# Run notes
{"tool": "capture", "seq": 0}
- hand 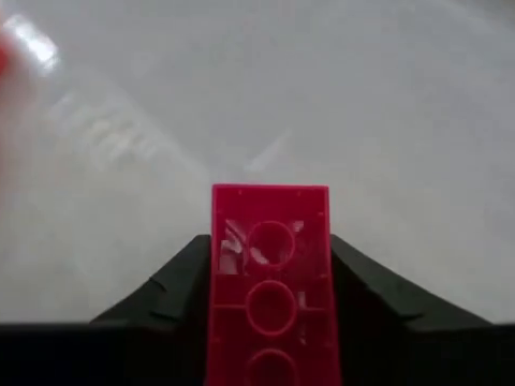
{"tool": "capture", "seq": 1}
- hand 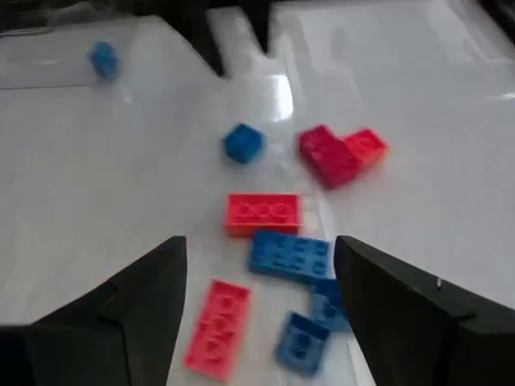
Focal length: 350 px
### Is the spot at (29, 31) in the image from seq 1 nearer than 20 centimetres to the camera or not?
No.

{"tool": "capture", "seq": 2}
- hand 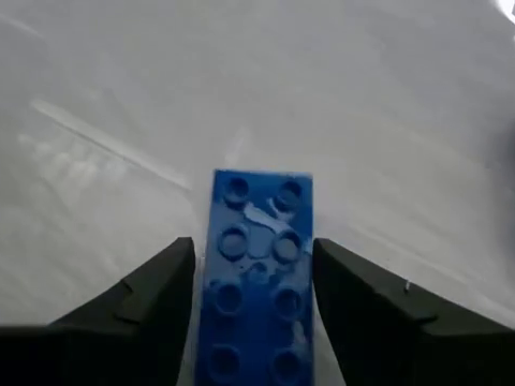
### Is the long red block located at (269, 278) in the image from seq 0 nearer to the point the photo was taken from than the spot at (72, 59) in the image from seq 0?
Yes.

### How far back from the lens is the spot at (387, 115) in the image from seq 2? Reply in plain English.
The depth of the spot at (387, 115) in the image from seq 2 is 15.0 centimetres.

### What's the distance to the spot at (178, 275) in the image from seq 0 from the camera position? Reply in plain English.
The range from the camera to the spot at (178, 275) in the image from seq 0 is 7.7 centimetres.

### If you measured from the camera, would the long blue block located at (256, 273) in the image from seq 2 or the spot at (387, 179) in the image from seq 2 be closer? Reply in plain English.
Looking at the long blue block located at (256, 273) in the image from seq 2 and the spot at (387, 179) in the image from seq 2, the camera sits closer to the long blue block located at (256, 273) in the image from seq 2.

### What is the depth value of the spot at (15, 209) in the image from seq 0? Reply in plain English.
The camera is separated from the spot at (15, 209) in the image from seq 0 by 11.8 centimetres.

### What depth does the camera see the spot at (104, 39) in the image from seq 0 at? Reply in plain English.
The spot at (104, 39) in the image from seq 0 lies at roughly 14.3 centimetres from the camera.

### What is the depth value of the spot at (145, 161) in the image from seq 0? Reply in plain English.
The z-distance from the camera to the spot at (145, 161) in the image from seq 0 is 12.6 centimetres.

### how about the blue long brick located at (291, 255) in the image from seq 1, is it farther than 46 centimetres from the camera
No.

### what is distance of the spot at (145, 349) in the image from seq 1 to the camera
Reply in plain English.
The estimated depth of the spot at (145, 349) in the image from seq 1 from the camera is 7.0 centimetres.

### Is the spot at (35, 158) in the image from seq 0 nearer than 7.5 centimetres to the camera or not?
No.

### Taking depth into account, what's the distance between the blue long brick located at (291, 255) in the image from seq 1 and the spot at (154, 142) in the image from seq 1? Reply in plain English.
The distance from the blue long brick located at (291, 255) in the image from seq 1 to the spot at (154, 142) in the image from seq 1 is 20.8 centimetres.

